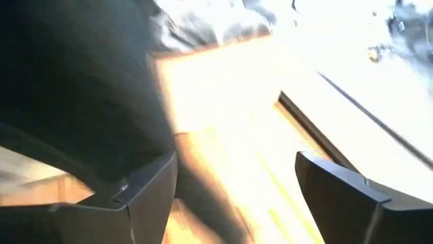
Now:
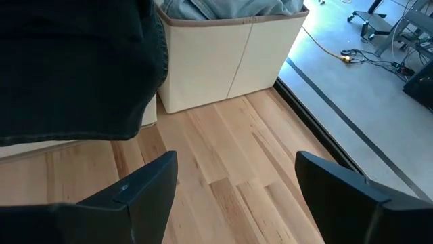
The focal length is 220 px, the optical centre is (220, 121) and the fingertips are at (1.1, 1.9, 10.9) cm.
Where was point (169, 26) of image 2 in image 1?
[154, 58]
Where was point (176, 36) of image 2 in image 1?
[163, 67]
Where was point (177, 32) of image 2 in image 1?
[162, 63]
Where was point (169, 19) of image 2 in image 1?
[152, 53]
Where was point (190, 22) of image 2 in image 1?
[173, 52]
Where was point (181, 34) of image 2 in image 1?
[167, 64]
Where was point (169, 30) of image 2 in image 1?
[154, 62]
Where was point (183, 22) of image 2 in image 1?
[166, 54]
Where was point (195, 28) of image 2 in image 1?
[179, 58]
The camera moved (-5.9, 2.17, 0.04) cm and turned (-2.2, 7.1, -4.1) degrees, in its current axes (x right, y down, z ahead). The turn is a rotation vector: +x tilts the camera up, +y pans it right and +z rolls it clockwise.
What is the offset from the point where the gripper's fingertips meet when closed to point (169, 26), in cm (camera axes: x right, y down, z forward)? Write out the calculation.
Match in image 1: (154, 58)
Lens distortion: small
With the camera's turn undone = (154, 58) rotated by (2.2, -7.1, 4.1) degrees = (127, 40)
Shift in x = 127 − 169 = -42 px
Pixels from centre = 127 − 220 = -93 px
Depth = (focal length × move right − pixels from centre × move ahead) ÷ shift = (220 × (-5.9) − (-93) × 0.04) ÷ (-42) = (-1298 − (-3.72)) ÷ (-42) = -1294.28 ÷ (-42) = 30.8 cm
Right of the camera ≈ -7.3 cm
Down from the camera ≈ -13.5 cm
From the fingertips = (right, down, depth) − fingertips = (-7.3, -13.5, 30.8) − (1.1, 1.9, 10.9) = (-8.4, -15.4, 19.9) cm
Between the fingers? no
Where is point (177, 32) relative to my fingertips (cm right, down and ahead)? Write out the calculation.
Match in image 1: (162, 63)
Lens distortion: small
With the camera's turn undone = (162, 63) rotated by (2.2, -7.1, 4.1) degrees = (136, 46)
Shift in x = 136 − 177 = -41 px
Pixels from centre = 136 − 220 = -84 px
Depth = (focal length × move right − pixels from centre × move ahead) ÷ shift = (220 × (-5.9) − (-84) × 0.04) ÷ (-41) = (-1298 − (-3.36)) ÷ (-41) = -1294.64 ÷ (-41) = 31.6 cm
Right of the camera ≈ -6.3 cm
Down from the camera ≈ -13.0 cm
From the fingertips = (right, down, depth) − fingertips = (-6.3, -13.0, 31.6) − (1.1, 1.9, 10.9) = (-7.4, -14.9, 20.7) cm
Between the fingers? no
